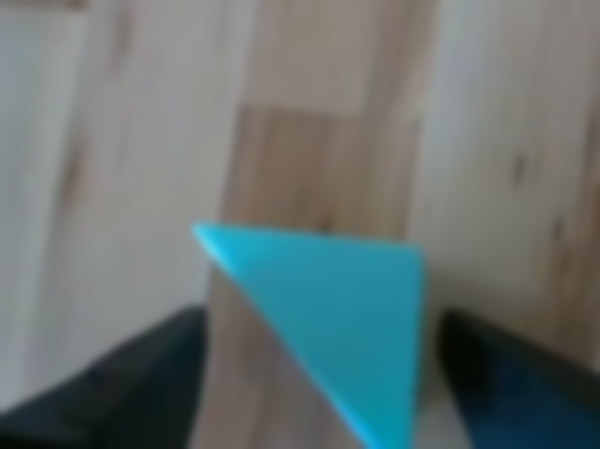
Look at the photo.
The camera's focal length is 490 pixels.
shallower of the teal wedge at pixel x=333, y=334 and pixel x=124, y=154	The teal wedge at pixel x=333, y=334
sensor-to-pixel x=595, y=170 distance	10.6 centimetres
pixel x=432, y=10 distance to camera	11.3 centimetres
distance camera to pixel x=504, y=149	10.9 centimetres
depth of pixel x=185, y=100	11.9 centimetres
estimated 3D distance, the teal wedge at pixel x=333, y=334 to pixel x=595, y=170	7.0 centimetres
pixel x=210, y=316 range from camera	11.3 centimetres
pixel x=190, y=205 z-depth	11.6 centimetres
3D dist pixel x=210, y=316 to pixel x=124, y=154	4.5 centimetres
